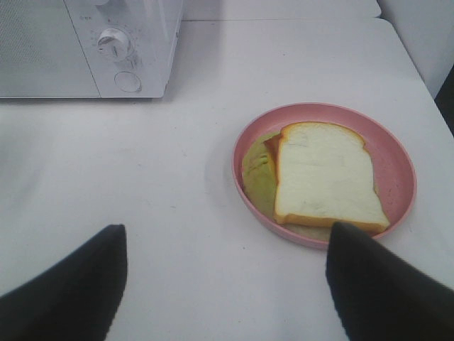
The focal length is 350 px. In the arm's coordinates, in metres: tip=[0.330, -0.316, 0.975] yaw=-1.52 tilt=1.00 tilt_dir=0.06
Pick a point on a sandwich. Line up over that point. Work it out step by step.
Sandwich: pixel (323, 177)
Where the gripper would land: below the picture
Gap right in the picture: about 0.108 m
Gap up in the picture: about 0.158 m
Picture right, in the arm's axes = (cos(yaw), sin(yaw)) = (cos(-1.52), sin(-1.52)) = (0.051, -0.999)
Picture up, in the arm's axes = (-sin(yaw), cos(yaw)) = (0.999, 0.051)
Move = gap right * picture right + gap up * picture up = 0.108 * (0.051, -0.999) + 0.158 * (0.999, 0.051) = (0.163, -0.100) m
Goal = tip + move = (0.330, -0.316) + (0.163, -0.100) = (0.493, -0.416) m
Length of the move = sqrt(0.163^2 + (-0.100)^2) = 0.191 m
Lined up before moving (within 0.02 m)? 0.191 >= 0.02, so no
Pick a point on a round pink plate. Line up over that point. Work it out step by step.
Round pink plate: pixel (397, 153)
Where the gripper would land: below the picture
Gap right in the picture: about 0.213 m
Gap up in the picture: about 0.211 m
Picture right, in the arm's axes = (cos(yaw), sin(yaw)) = (cos(-1.52), sin(-1.52)) = (0.051, -0.999)
Picture up, in the arm's axes = (-sin(yaw), cos(yaw)) = (0.999, 0.051)
Move = gap right * picture right + gap up * picture up = 0.213 * (0.051, -0.999) + 0.211 * (0.999, 0.051) = (0.222, -0.202) m
Goal = tip + move = (0.330, -0.316) + (0.222, -0.202) = (0.552, -0.518) m
Length of the move = sqrt(0.222^2 + (-0.202)^2) = 0.300 m
Lined up before moving (within 0.02 m)? 0.300 >= 0.02, so no
